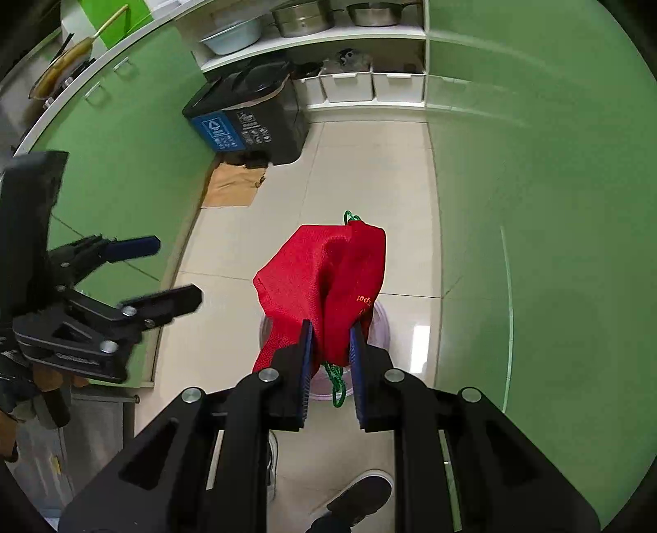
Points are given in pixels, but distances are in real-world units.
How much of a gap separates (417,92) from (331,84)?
347 millimetres

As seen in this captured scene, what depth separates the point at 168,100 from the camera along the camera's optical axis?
626 millimetres

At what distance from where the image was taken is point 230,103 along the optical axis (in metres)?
0.651

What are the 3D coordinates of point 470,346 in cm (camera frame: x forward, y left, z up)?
(33.0, -21.7, -12.5)

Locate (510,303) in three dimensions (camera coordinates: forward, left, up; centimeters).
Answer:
(21.8, -19.5, -4.1)

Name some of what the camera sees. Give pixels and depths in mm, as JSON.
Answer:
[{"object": "red pouch", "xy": [329, 287], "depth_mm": 121}]

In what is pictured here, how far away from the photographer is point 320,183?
86.8 cm

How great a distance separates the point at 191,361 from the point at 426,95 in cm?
130.5

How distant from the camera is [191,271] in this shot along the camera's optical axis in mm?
838

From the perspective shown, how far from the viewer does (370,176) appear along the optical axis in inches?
32.87

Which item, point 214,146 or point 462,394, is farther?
point 214,146

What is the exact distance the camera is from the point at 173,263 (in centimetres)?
82.9

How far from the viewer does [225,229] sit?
87.5 cm

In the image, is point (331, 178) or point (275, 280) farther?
point (331, 178)

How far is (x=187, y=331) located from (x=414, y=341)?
0.723 m

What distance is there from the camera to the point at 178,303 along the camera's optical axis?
0.401 feet

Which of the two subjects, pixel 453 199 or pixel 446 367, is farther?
pixel 453 199

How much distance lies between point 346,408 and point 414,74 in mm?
1128
